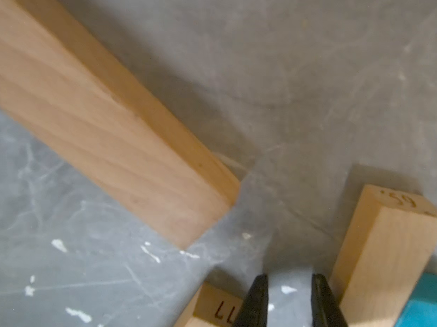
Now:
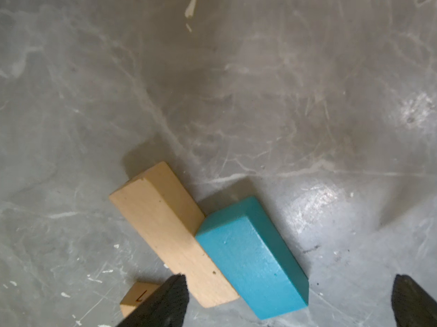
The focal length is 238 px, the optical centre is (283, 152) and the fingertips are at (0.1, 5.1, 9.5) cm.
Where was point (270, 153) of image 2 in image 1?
out of view
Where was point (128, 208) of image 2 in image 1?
[385, 231]
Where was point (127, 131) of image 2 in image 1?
[424, 143]
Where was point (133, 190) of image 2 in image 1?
[417, 222]
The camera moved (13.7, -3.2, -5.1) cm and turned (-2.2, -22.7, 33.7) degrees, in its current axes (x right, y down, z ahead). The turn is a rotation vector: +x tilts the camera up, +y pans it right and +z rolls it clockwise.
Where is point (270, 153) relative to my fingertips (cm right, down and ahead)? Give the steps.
Same point in image 1: out of view, so can't triangulate
Depth by eye: about 10.6 cm
Right of the camera = (x - centre x) * depth / focal length = (270 - 283) * 10.6 / 238 = -0.6 cm
Down from the camera = (y - centre y) * depth / focal length = (153 - 152) * 10.6 / 238 = 0.0 cm
From the fingertips = (right, down, depth) - fingertips = (-0.6, 0.0, 10.6) - (0.1, 5.1, 9.5) = (-0.7, -5.1, 1.1) cm
Between the fingers? no
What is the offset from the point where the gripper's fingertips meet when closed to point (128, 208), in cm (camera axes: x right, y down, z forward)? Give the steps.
Same point in image 1: (385, 231)
Lens distortion: small
With the camera's turn undone = (385, 231) rotated by (2.2, 22.7, -33.7) degrees = (560, 120)
Parallax in x = 560 - 128 = 432 px
Pixels from centre = 560 - 283 = 277 px
Depth = (focal length * move right - pixels from centre * move ahead) / parallax = (238 * 13.7 - 277 * (-5.1)) / 432 = (3260.6 - (-1412.7)) / 432 = 4673.3 / 432 = 10.8 cm
Right of the camera: about -7.1 cm
Down from the camera: about 2.4 cm
From the fingertips = (right, down, depth) - fingertips = (-7.1, 2.4, 10.8) - (0.1, 5.1, 9.5) = (-7.2, -2.7, 1.3) cm
Between the fingers? no
